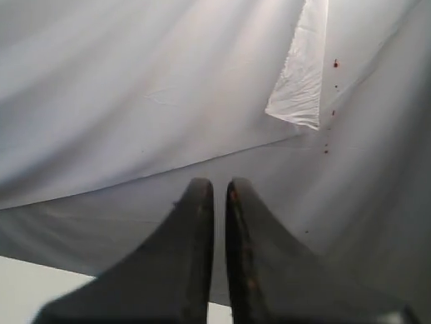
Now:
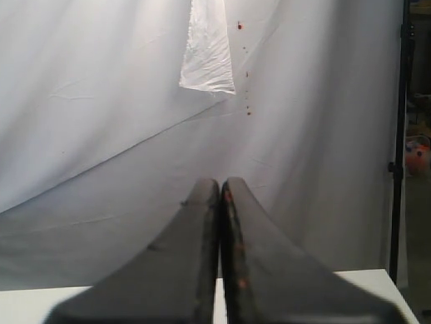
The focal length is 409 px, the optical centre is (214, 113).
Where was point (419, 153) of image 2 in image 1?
out of view
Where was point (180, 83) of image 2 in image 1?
[266, 110]
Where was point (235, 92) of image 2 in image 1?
[318, 128]
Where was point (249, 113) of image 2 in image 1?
[326, 151]
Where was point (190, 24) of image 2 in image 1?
[289, 55]
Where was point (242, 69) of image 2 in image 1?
[330, 107]
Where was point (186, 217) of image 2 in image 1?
on the gripper
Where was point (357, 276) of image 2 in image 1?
out of view
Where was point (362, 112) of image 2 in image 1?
out of view
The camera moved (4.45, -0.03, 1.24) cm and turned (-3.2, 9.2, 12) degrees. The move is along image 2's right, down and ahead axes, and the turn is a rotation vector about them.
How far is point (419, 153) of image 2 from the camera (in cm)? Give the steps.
Same point in image 1: out of view, so can't triangulate
Depth by eye: about 381.5 cm
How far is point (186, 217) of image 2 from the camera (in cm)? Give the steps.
Same point in image 1: it moves with the camera, so can't triangulate
Depth by eye: about 9.2 cm
